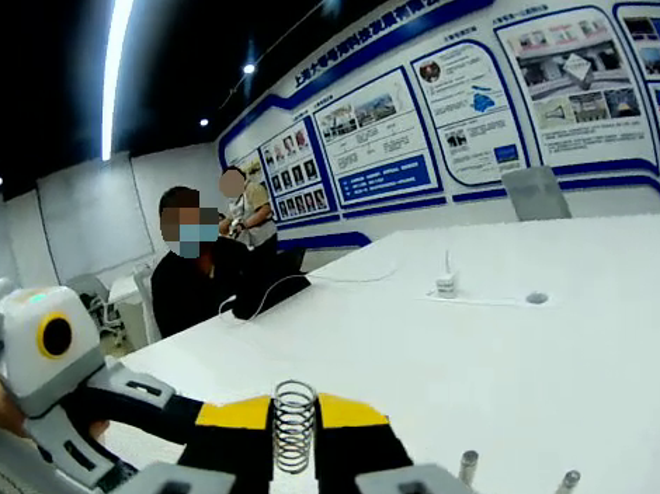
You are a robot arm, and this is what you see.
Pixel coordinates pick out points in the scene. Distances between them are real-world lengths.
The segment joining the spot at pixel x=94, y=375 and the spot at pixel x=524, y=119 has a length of 7.5 ft.
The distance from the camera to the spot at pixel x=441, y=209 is 7.6 ft.
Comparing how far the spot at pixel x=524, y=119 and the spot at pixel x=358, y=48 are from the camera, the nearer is the spot at pixel x=524, y=119.
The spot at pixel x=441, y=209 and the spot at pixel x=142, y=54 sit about 10.6 ft from each other.
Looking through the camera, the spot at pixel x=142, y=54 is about 6.7 ft away.
